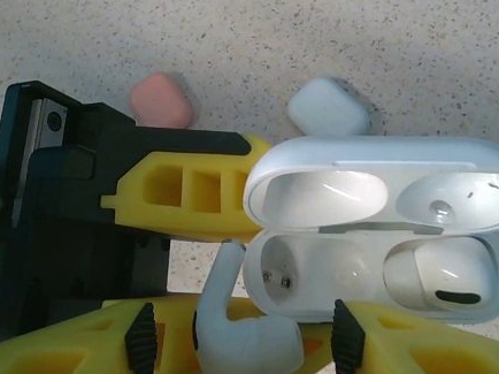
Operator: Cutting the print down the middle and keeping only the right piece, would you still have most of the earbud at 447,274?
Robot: yes
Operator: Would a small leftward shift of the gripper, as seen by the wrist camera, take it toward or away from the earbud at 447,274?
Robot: away from
